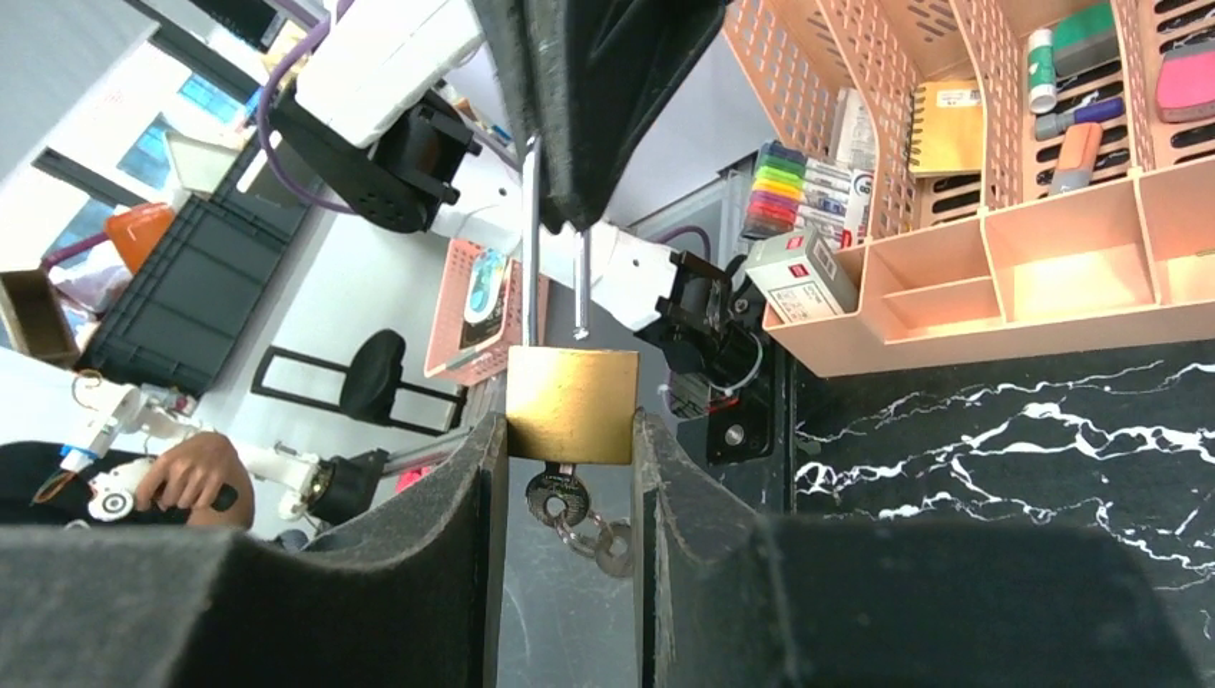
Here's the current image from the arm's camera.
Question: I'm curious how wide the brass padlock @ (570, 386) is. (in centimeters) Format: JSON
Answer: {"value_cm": 2.9}

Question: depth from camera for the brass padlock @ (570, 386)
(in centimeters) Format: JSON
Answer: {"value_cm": 13.9}

